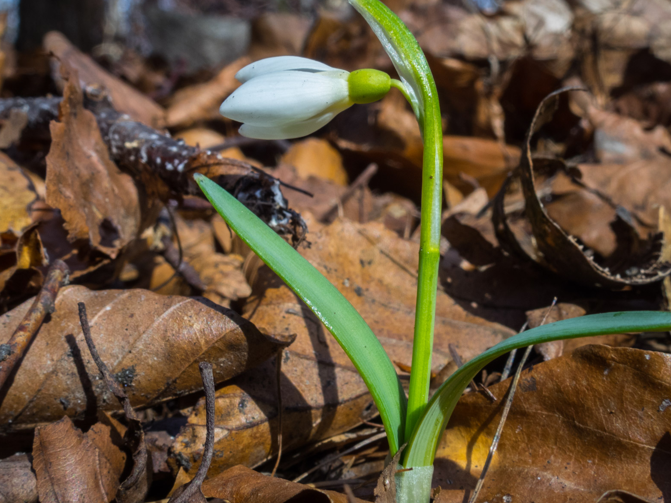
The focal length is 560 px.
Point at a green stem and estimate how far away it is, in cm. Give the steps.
Location: (432, 182)
Endpoints: (382, 4), (409, 435)
Apparent size = √((409 - 382)² + (435 - 4)²) = 432 px
Real size ≈ 7.4 cm
Depth = focal length × real size / apparent size = 560 × 7.4 / 432 = 9.6 cm
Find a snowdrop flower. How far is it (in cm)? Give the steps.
Location: (297, 95)
Endpoints: (219, 108), (397, 82)
Apparent size = √((397 - 219)² + (108 - 82)²) = 180 px
Real size ≈ 3.1 cm
Depth = focal length × real size / apparent size = 560 × 3.1 / 180 = 9.6 cm
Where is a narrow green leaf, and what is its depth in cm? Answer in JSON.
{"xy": [523, 338], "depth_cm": 8.6}
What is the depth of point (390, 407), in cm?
9.7
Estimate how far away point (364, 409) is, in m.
0.117
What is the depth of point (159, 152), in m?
0.143
